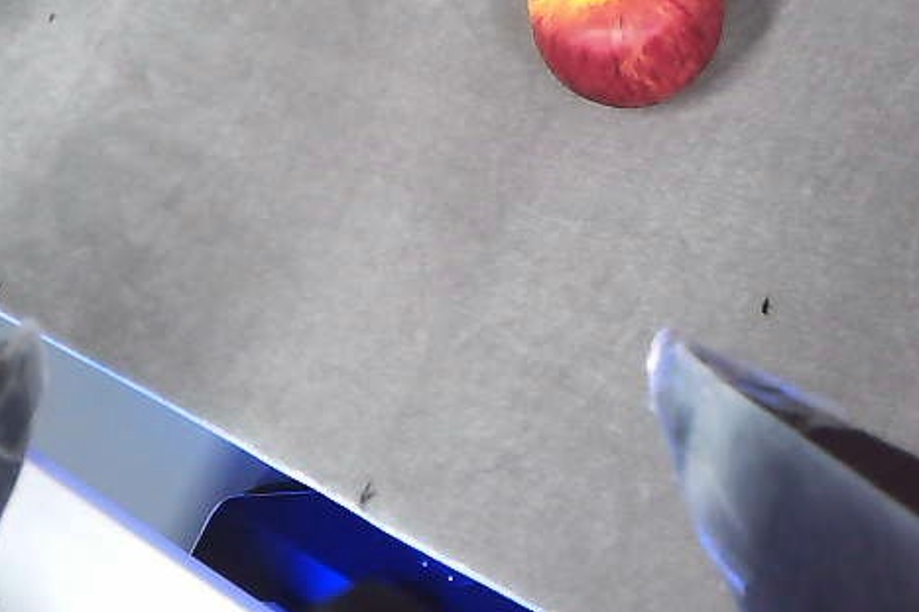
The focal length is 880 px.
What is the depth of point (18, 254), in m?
0.447
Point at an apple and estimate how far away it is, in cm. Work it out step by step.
Pixel: (626, 4)
Endpoints: (528, 4), (723, 4)
Apparent span = 723 - 528 = 195 px
True span: about 6.8 cm
Depth = focal length * true span / apparent span = 880 * 6.8 / 195 = 30.7 cm
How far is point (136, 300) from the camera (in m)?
0.413
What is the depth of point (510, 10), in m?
0.398
